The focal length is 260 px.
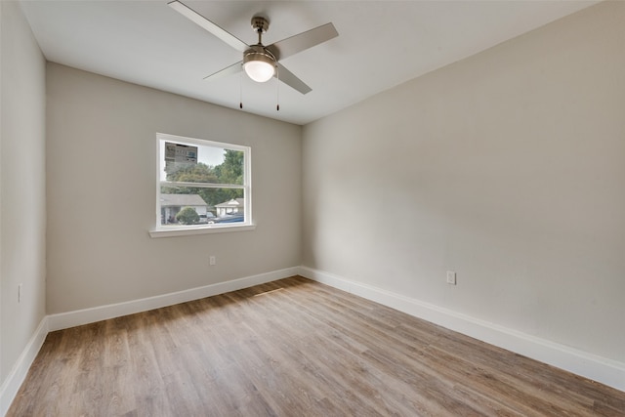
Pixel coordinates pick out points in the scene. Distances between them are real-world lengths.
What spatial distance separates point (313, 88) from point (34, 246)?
2942 mm

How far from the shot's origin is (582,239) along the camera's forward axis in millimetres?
1795

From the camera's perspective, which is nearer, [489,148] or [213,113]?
[489,148]

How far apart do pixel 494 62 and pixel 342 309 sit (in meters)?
2.76

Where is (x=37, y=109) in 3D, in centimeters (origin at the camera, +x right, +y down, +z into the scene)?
(-228, -82, 213)

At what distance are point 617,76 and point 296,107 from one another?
2.90 meters

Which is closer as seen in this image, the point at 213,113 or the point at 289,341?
the point at 289,341

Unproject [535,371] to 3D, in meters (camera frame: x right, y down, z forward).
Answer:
(1.58, 1.16, 1.82)

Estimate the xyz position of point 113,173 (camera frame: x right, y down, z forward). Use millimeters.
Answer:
(-2080, -368, 2689)

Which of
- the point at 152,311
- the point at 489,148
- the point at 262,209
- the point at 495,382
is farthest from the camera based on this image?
the point at 262,209

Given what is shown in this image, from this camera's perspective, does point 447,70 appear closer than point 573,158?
No

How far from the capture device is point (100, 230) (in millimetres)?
2629

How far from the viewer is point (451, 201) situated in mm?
2467

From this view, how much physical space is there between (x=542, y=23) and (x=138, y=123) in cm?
376

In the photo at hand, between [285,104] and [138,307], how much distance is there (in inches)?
116

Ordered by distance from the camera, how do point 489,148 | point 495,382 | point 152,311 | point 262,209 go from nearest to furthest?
point 495,382, point 489,148, point 152,311, point 262,209

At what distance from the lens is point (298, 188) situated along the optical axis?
4289 mm

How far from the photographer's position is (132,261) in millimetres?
2797

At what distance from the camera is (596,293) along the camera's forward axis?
1.75 meters

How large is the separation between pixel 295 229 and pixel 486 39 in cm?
326

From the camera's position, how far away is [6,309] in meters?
1.53

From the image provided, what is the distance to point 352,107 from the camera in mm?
3428

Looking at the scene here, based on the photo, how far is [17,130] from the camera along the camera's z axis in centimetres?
170
